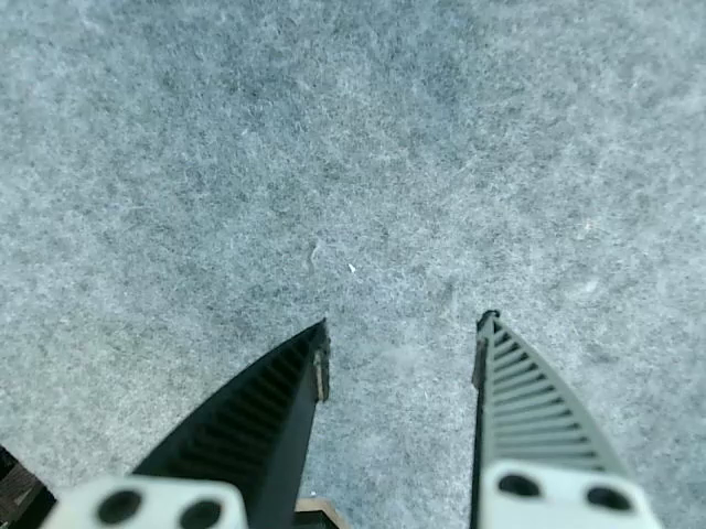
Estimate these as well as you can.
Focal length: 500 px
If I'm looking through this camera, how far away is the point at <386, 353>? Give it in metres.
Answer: The depth is 0.179m.
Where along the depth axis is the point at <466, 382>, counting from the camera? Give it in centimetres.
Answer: Around 18.3cm.
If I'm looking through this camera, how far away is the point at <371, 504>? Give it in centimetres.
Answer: 20.2cm from the camera.
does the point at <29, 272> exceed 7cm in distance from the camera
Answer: Yes.
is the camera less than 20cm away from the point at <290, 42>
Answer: Yes.
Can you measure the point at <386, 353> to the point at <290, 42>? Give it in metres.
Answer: Straight line: 0.106m.
